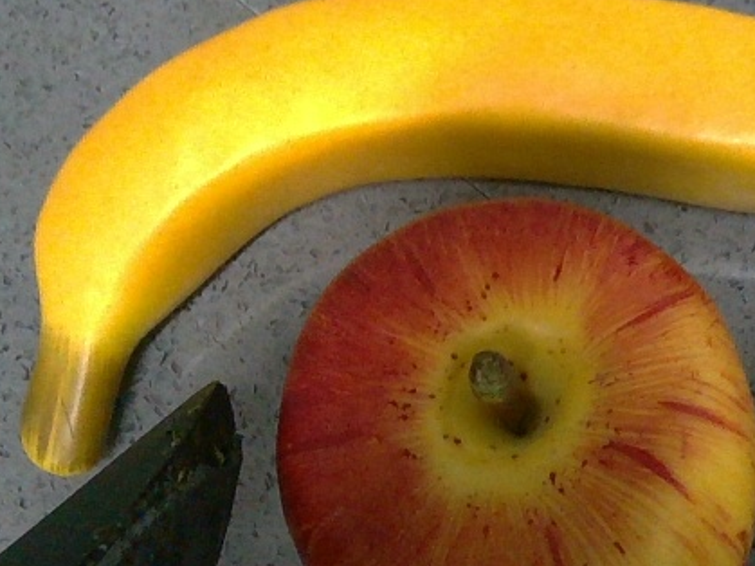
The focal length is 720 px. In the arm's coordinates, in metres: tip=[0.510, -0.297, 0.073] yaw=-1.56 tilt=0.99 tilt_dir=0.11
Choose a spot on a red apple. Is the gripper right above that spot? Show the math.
Red apple: pixel (519, 428)
Spot straight below the gripper: (518, 390)
Offset right in the picture: about 0.001 m
Offset up in the picture: about -0.008 m
Picture right, in the arm's axes = (cos(yaw), sin(yaw)) = (cos(-1.56), sin(-1.56)) = (0.011, -1.000)
Picture up, in the arm's axes = (-sin(yaw), cos(yaw)) = (1.000, 0.011)
Move = offset right * picture right + offset up * picture up = 0.001 * (0.011, -1.000) + (-0.008) * (1.000, 0.011) = (-0.008, -0.001) m
Goal = tip + move = (0.510, -0.297) + (-0.008, -0.001) = (0.502, -0.298) m
Distance to move = sqrt((-0.008)^2 + (-0.001)^2) = 0.008 m
Lined up (within 0.02 m)? 0.008 < 0.02, so yes
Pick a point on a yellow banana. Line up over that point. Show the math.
Yellow banana: pixel (476, 110)
Spot straight below the gripper: (518, 390)
Offset right in the picture: about -0.006 m
Offset up in the picture: about 0.056 m
Picture right, in the arm's axes = (cos(yaw), sin(yaw)) = (cos(-1.56), sin(-1.56)) = (0.011, -1.000)
Picture up, in the arm's axes = (-sin(yaw), cos(yaw)) = (1.000, 0.011)
Move = offset right * picture right + offset up * picture up = -0.006 * (0.011, -1.000) + 0.056 * (1.000, 0.011) = (0.056, 0.007) m
Goal = tip + move = (0.510, -0.297) + (0.056, 0.007) = (0.566, -0.290) m
Distance to move = sqrt(0.056^2 + 0.007^2) = 0.056 m
Lined up before moving (within 0.02 m)? 0.056 >= 0.02, so no
